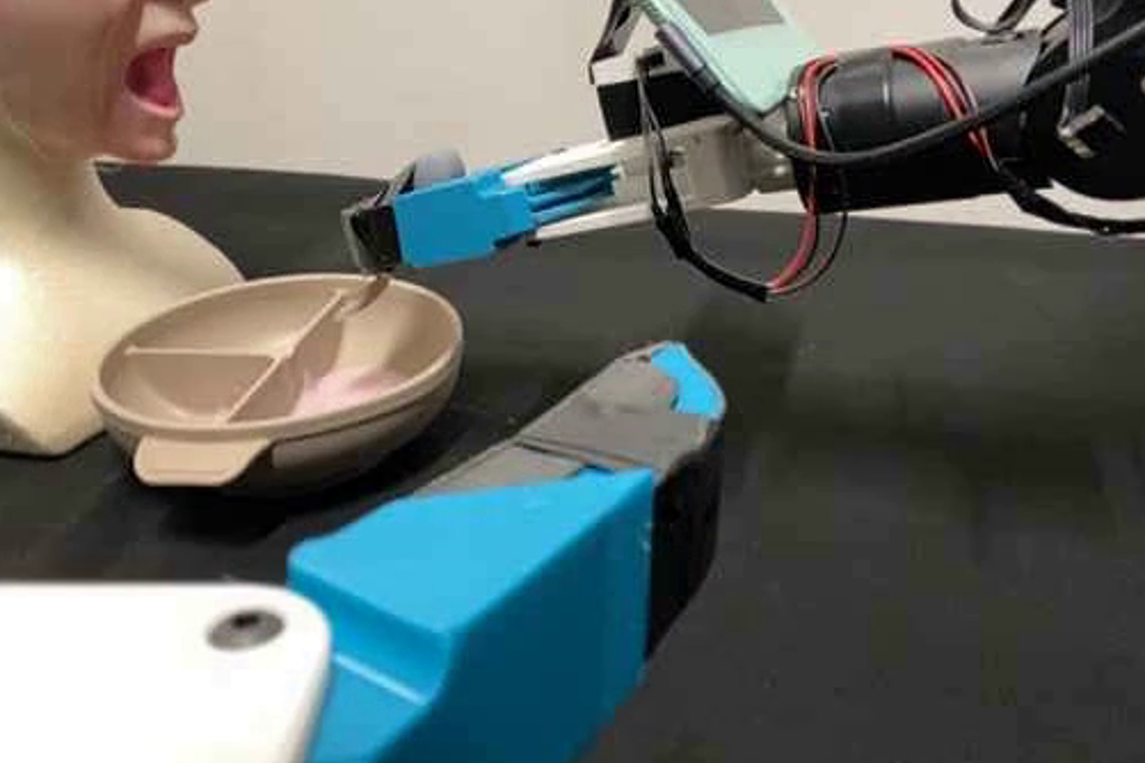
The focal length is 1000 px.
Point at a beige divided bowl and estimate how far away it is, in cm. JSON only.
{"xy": [213, 394], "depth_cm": 48.3}
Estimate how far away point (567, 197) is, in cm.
41.2
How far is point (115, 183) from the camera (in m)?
0.822
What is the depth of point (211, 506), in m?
0.437
